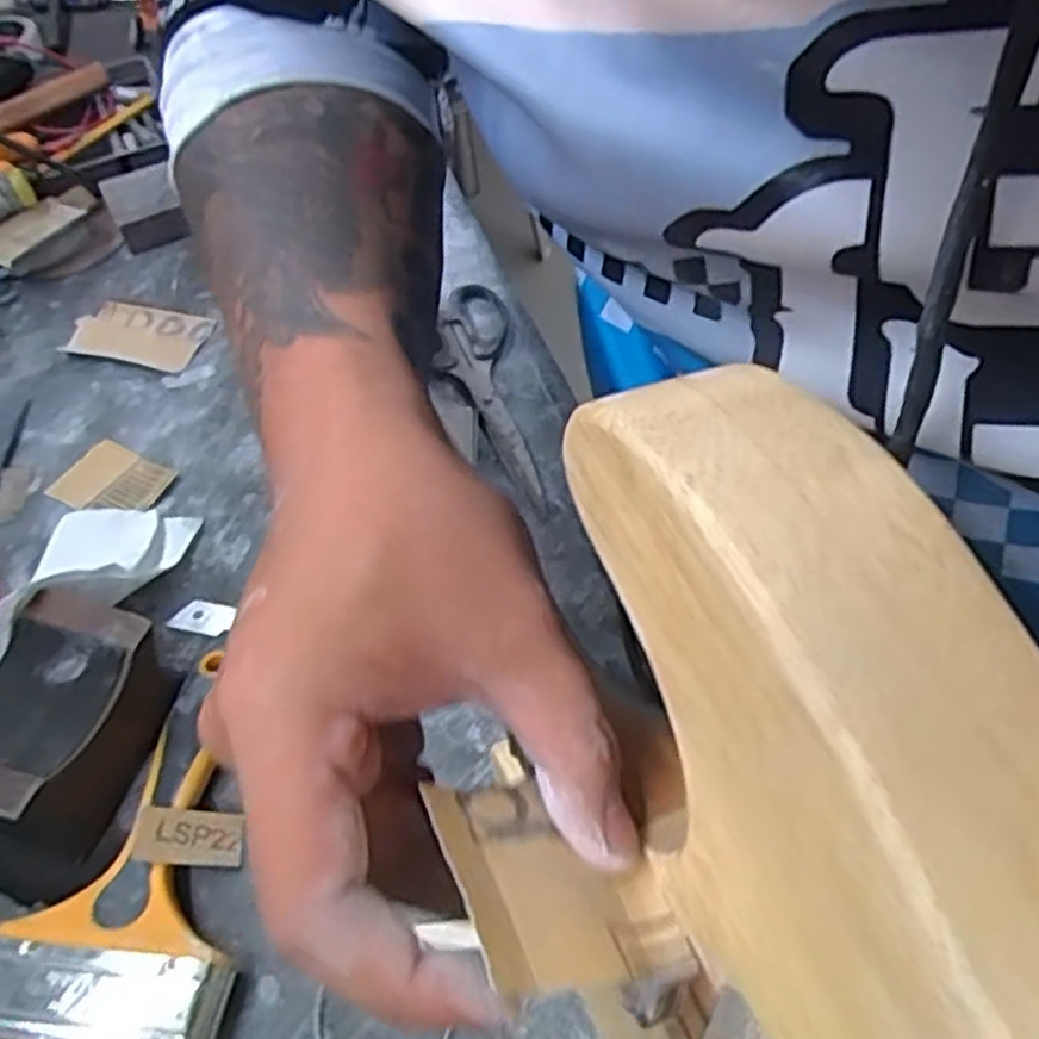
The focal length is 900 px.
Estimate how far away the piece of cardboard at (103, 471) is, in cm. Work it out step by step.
Opposite edges: (54, 481), (175, 481)
Physical span ~ 7.1 cm
Span in the image = 175 - 54 = 121 px
Distance = focal length * physical span / span in the image = 900 * 7.1 / 121 = 52.8 cm
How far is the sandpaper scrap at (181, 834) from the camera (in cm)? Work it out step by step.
Opposite edges: (132, 834), (244, 841)
Physical span ~ 4.8 cm
Span in the image = sqrt((244 - 132)**2 + (841 - 834)**2) = 112 px
Distance = focal length * physical span / span in the image = 900 * 4.8 / 112 = 38.6 cm
